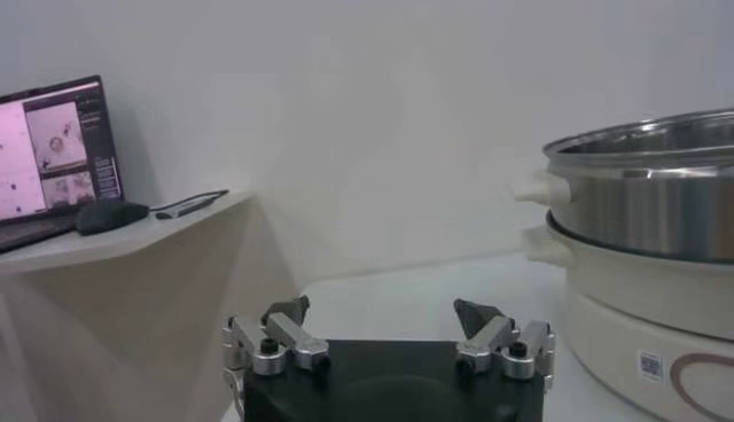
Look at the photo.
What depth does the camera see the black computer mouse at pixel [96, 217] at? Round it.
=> 0.52 metres
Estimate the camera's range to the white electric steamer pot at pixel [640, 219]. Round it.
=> 0.27 metres
